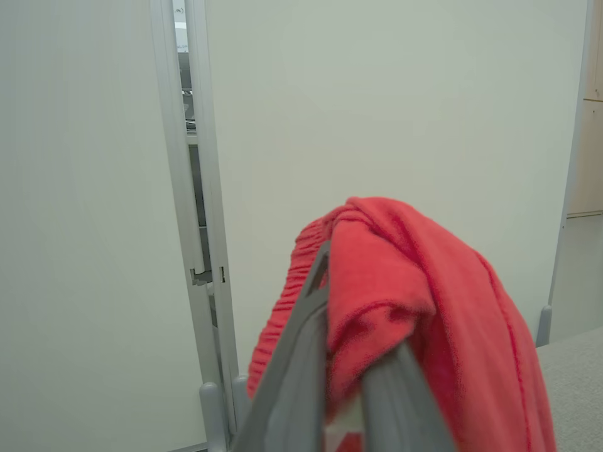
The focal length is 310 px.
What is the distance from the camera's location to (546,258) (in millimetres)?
882

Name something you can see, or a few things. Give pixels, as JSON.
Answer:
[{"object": "plain red garment", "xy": [433, 301]}]

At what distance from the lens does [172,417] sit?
70.3cm

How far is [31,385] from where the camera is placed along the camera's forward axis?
2.037ft

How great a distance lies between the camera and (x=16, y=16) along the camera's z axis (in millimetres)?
496

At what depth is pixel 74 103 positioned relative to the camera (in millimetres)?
543

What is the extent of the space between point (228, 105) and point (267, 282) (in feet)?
1.215

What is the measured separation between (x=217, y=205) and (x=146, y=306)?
9.72 inches

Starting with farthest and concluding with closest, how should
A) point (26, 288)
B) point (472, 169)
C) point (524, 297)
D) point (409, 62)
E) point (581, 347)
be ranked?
point (524, 297)
point (472, 169)
point (409, 62)
point (26, 288)
point (581, 347)

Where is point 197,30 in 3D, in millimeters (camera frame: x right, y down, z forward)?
(-185, -350, 561)

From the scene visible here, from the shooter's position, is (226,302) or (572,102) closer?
(226,302)

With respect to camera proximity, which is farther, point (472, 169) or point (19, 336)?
point (472, 169)

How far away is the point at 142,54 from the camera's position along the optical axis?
551 millimetres

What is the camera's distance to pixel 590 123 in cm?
277.7

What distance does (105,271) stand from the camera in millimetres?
612

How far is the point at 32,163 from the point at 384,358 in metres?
0.687

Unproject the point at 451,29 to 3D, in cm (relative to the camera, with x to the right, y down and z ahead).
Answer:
(34.0, -44.9, 66.0)

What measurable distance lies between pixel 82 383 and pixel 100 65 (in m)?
0.604
